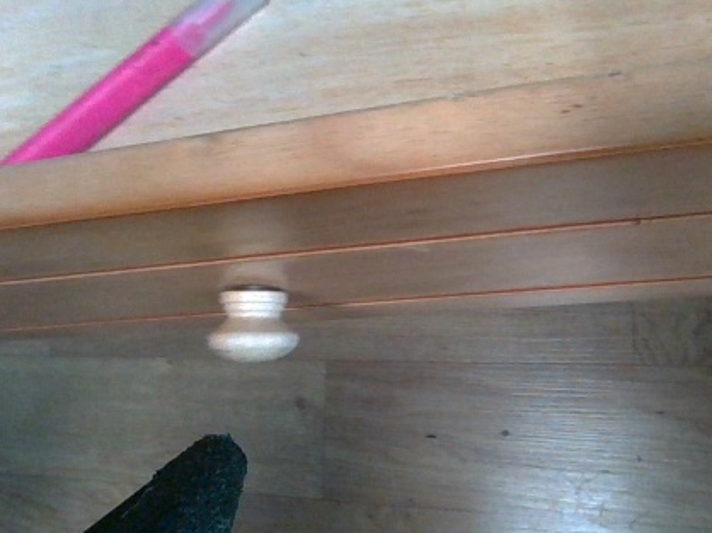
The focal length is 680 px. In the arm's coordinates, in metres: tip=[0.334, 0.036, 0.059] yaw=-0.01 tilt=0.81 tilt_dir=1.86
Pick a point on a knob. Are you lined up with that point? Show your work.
Knob: at (251, 322)
Where the gripper would land if lowered vertically: (616, 468)
Offset right in the picture ≈ -0.085 m
Offset up in the picture ≈ 0.039 m
Picture right, in the arm's axes = (cos(yaw), sin(yaw)) = (cos(-0.01), sin(-0.01)) = (1.000, -0.010)
Picture up, in the arm's axes = (-sin(yaw), cos(yaw)) = (0.010, 1.000)
Move = offset right × picture right + offset up × picture up = -0.085 × (1.000, -0.010) + 0.039 × (0.010, 1.000) = (-0.085, 0.040) m
New position = tip + move = (0.334, 0.036) + (-0.085, 0.040) = (0.249, 0.076) m
Length of the move = √((-0.085)² + 0.040²) = 0.094 m
Lined up (within 0.02 m)? 0.094 ≥ 0.02, so no
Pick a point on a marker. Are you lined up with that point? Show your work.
Marker: at (132, 72)
Where the gripper would land if lowered vertically: (616, 468)
Offset right in the picture ≈ -0.156 m
Offset up in the picture ≈ 0.142 m
Picture right, in the arm's axes = (cos(yaw), sin(yaw)) = (cos(-0.01), sin(-0.01)) = (1.000, -0.010)
Picture up, in the arm's axes = (-sin(yaw), cos(yaw)) = (0.010, 1.000)
Move = offset right × picture right + offset up × picture up = -0.156 × (1.000, -0.010) + 0.142 × (0.010, 1.000) = (-0.155, 0.144) m
New position = tip + move = (0.334, 0.036) + (-0.155, 0.144) = (0.179, 0.180) m
Length of the move = √((-0.155)² + 0.144²) = 0.212 m
Lined up (within 0.02 m)? 0.212 ≥ 0.02, so no
